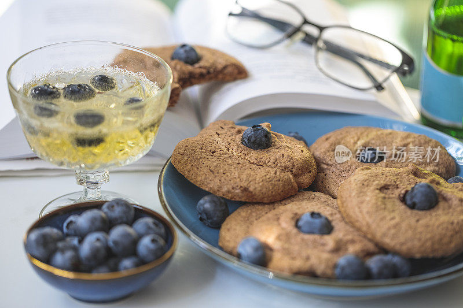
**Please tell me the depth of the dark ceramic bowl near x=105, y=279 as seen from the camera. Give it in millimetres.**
374 mm.

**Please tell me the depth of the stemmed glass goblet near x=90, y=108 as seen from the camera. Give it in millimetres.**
425 mm.

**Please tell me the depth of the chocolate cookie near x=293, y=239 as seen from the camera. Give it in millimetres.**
403 mm.

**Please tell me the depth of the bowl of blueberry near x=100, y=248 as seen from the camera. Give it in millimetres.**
383 mm.

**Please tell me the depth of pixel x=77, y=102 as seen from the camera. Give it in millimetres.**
451 mm.

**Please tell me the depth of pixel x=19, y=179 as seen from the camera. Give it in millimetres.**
521 mm.

